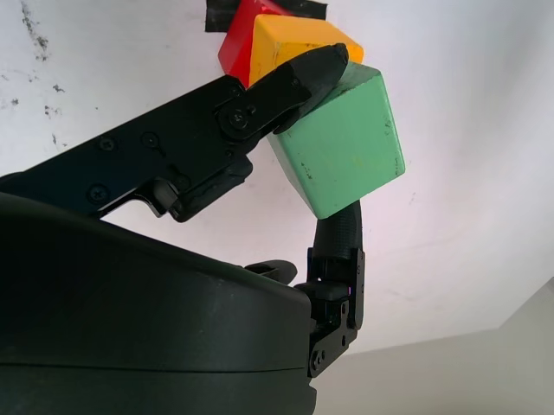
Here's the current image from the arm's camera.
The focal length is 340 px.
Q1. Can you tell how far the spot at pixel column 480, row 204 is from the camera? No need to be exact. Don't use digits.
A1. forty-four centimetres

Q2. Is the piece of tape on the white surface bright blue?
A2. No, it's black.

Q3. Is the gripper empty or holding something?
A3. Holding something.

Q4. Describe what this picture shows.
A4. A black robot gripper has its fingers around a green block, with an orange-yellow block and a red block close by on a scuffed white surface.

Q5. Does the spot at pixel column 138, row 86 fall at a range of less than 20 centimetres from the camera?
A5. no

Q6. At what distance from the camera does the spot at pixel column 424, row 271 appear? No need to be exact. Don't use digits.
A6. fifty-three centimetres

Q7. Depth reading at the yellow block seen at column 290, row 44? No need to be exact. Don't use digits.
A7. sixteen centimetres

